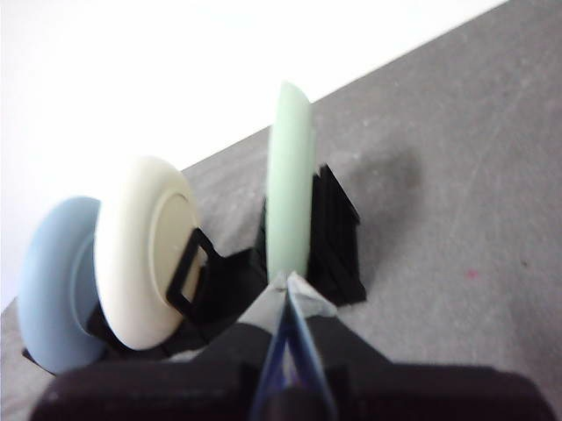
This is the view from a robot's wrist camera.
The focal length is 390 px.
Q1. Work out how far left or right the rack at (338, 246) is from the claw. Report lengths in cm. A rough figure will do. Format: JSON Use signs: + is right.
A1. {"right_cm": 4}

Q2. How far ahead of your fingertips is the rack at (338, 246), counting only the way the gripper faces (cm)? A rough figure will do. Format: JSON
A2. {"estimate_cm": 19}

